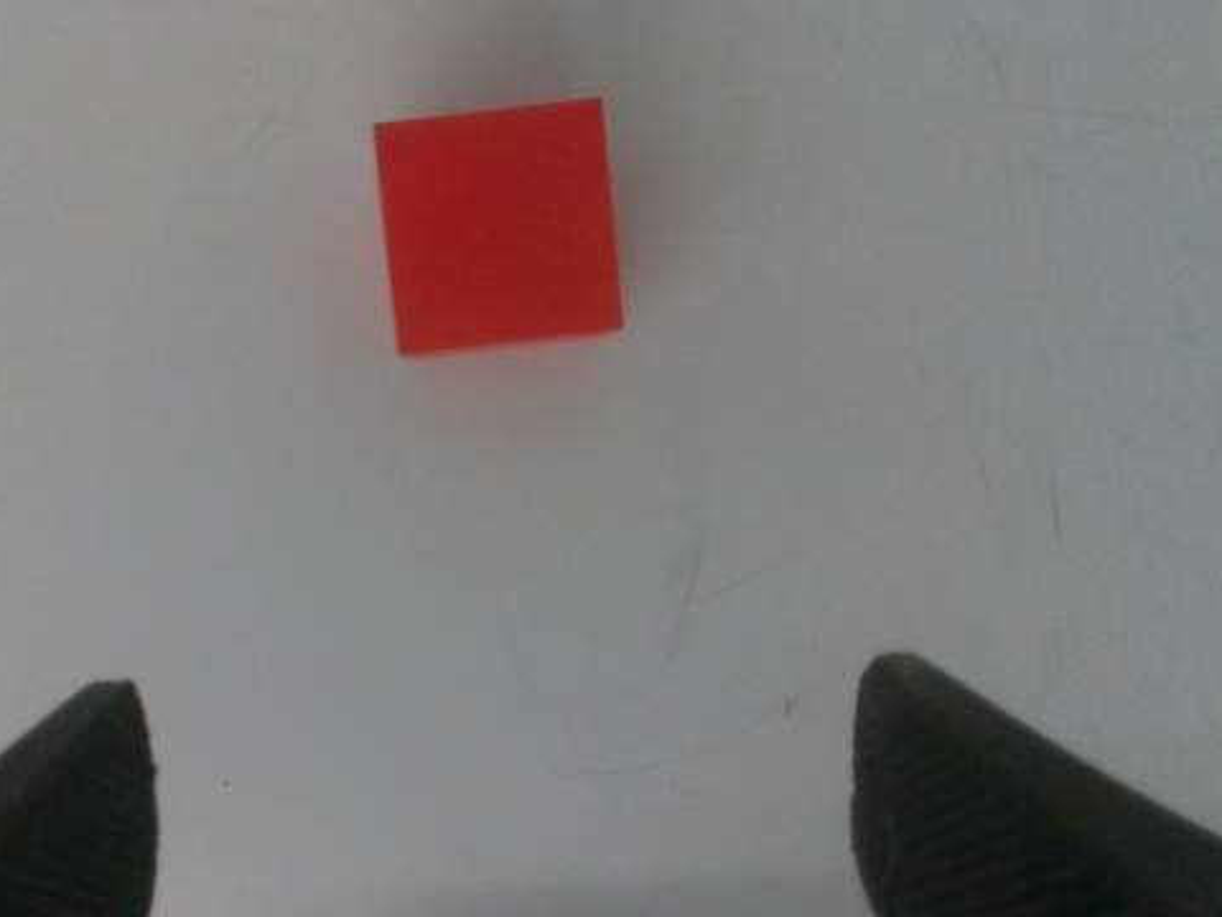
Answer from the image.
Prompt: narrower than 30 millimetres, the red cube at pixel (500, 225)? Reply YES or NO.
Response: NO

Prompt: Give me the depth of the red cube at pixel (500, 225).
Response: Approx. 9.5 inches

